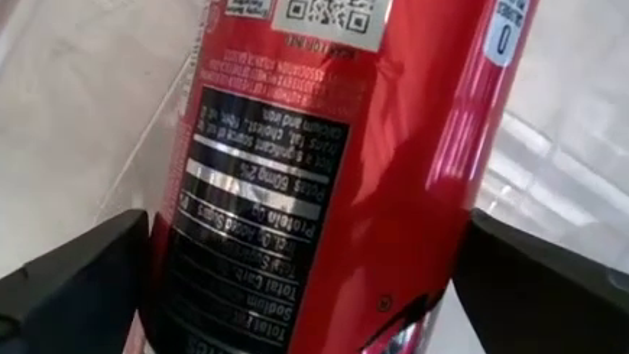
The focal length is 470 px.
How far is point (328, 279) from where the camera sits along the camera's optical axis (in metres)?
0.09

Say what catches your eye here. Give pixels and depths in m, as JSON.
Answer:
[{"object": "red soda can", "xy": [333, 143], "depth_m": 0.082}]

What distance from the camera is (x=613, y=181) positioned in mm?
162

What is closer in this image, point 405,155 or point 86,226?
point 405,155

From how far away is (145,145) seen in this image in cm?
14.4

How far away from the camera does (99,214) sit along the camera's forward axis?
0.15 meters

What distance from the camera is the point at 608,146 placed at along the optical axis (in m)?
0.16

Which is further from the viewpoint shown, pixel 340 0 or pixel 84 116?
pixel 84 116

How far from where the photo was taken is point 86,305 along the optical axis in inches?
2.85

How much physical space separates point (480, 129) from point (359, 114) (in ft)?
0.08

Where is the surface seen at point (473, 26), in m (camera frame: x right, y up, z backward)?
(0.027, 0.026, -0.083)

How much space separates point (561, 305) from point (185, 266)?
64mm

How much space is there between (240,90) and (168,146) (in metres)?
0.07

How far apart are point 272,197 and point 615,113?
128mm

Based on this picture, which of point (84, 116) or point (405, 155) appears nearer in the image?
point (405, 155)

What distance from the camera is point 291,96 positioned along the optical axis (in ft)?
0.27

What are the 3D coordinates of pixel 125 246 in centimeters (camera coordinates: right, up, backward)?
(-3.6, -1.3, -8.7)

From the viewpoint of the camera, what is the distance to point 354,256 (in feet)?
0.28
